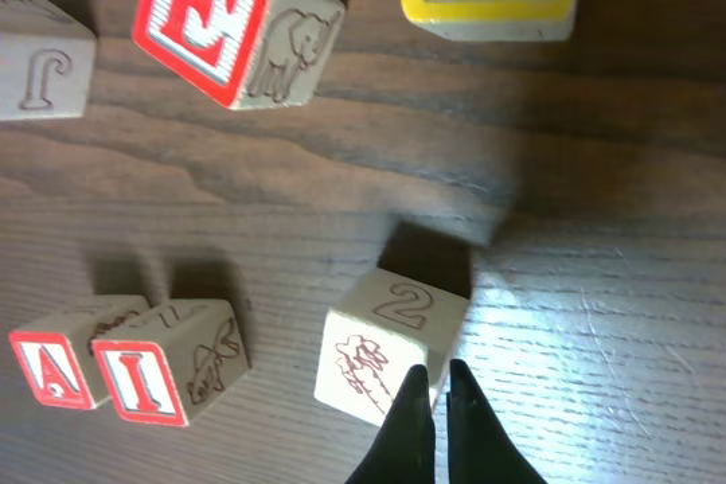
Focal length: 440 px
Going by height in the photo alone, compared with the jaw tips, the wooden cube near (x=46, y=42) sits higher.
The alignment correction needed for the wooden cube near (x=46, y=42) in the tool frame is 108 mm to the left and 71 mm up.
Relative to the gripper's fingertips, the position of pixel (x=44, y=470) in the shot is lower.
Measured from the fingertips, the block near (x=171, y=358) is 83 mm away.
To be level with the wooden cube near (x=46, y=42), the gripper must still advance 63 mm.
